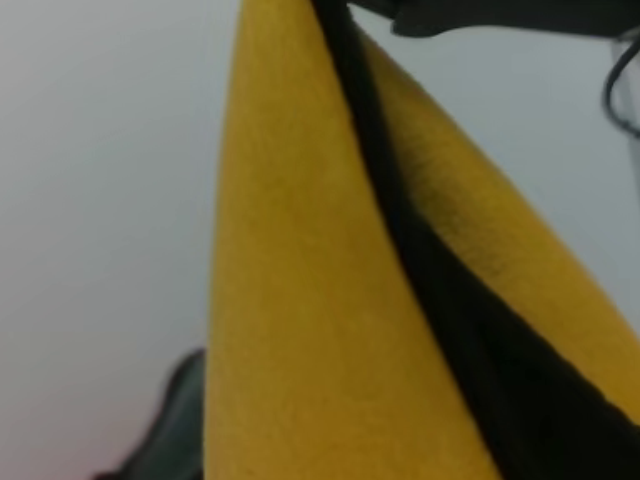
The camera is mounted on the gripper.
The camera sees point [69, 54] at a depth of 50.6 cm.
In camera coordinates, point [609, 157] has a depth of 84.1 cm.
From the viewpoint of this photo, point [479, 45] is 74.1 cm away.
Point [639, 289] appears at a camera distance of 82.7 cm.
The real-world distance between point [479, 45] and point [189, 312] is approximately 33.7 cm.
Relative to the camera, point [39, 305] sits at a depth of 46.7 cm.
